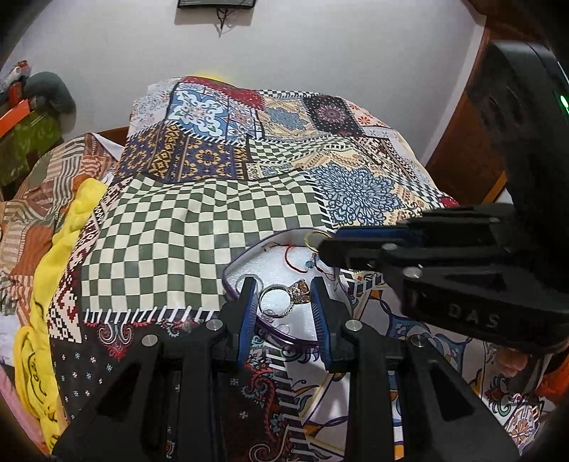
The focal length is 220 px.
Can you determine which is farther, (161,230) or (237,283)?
(161,230)

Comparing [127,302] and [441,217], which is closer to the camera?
[441,217]

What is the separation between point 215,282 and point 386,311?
14.8 cm

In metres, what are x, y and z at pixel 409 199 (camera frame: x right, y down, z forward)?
(0.165, -0.040, 0.256)

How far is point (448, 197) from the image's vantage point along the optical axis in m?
0.351

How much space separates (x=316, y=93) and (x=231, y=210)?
64.5cm

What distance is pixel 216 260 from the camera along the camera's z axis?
0.191 meters

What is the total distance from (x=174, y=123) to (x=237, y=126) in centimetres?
13.4

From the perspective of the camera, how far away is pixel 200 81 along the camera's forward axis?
1.434 feet

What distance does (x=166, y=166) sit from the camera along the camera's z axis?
0.266 m

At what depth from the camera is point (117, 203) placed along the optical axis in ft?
0.630

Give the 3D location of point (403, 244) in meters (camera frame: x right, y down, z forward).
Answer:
(0.064, 0.008, 0.107)

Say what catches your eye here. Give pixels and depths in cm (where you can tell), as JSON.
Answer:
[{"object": "red cord bracelet", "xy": [295, 258]}, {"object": "patchwork bedspread", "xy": [199, 227], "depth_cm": 20.1}]

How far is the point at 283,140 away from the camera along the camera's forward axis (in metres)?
0.444

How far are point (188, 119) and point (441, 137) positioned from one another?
217.3 centimetres

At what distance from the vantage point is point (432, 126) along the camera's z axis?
155.6cm

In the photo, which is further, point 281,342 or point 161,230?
point 161,230

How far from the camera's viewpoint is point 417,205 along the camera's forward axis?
24.8 cm
